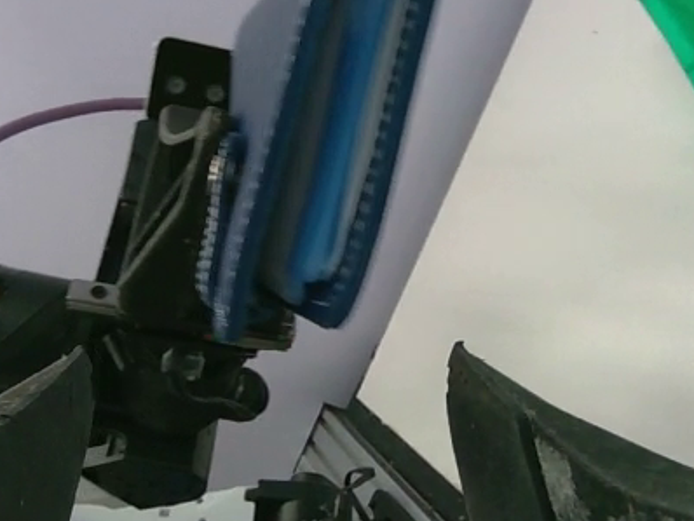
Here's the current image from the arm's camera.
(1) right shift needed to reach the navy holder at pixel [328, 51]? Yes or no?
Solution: Yes
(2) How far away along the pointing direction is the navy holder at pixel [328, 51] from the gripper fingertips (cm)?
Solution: 2.8 cm or so.
